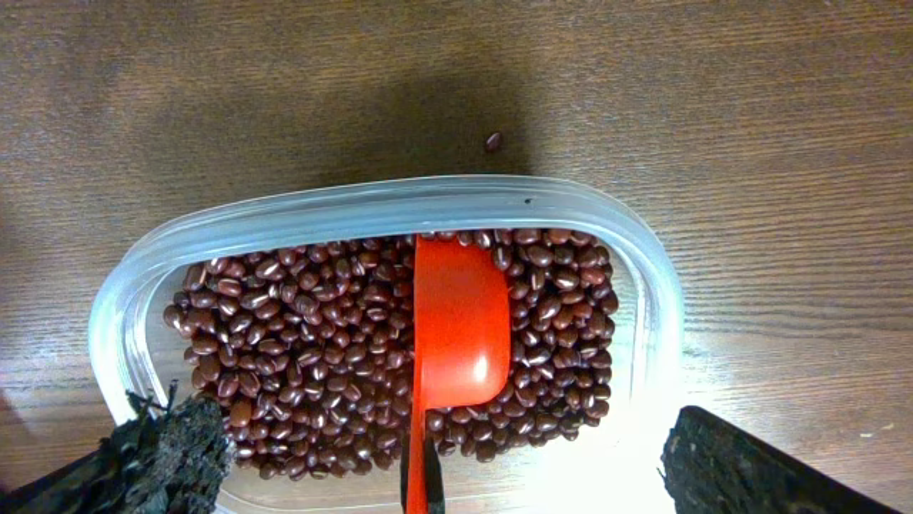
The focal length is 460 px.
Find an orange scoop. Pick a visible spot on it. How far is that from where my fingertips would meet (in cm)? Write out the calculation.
Where the fingertips would meet: at (451, 425), depth ≈ 9.5 cm
Orange scoop: at (461, 284), depth ≈ 13.7 cm
Ahead = object depth − fingertip depth = 13.7 − 9.5 = 4.2 cm
Right of the fingertips ≈ 0.3 cm
Down from the fingertips ≈ -2.6 cm
Total distance = √(ahead² + right² + down²) = √(4.2² + 0.3² + (-2.6)²) = 4.9 cm
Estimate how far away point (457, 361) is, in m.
0.136
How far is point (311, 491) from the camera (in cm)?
17.1
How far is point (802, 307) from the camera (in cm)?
21.1
